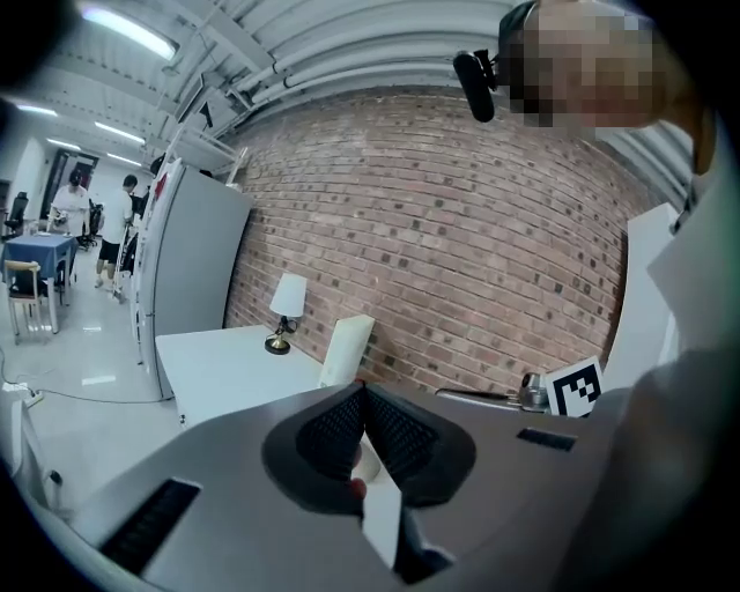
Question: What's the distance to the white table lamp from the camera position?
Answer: 74.7 cm.

